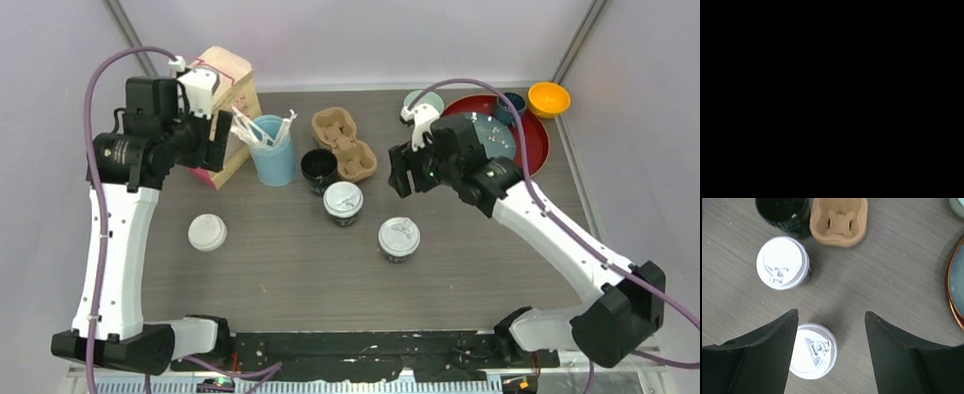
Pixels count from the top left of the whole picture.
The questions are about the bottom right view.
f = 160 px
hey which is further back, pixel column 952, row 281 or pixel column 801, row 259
pixel column 952, row 281
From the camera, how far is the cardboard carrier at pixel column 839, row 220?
0.334 m
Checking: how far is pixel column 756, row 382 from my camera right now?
0.073 m
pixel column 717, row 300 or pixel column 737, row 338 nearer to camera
pixel column 737, row 338
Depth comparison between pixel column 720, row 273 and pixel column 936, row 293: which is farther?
pixel column 720, row 273
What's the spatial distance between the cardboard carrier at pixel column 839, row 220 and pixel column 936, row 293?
0.254 m
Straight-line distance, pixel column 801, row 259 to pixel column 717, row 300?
0.269 m
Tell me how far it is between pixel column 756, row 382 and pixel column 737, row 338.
0.024 m
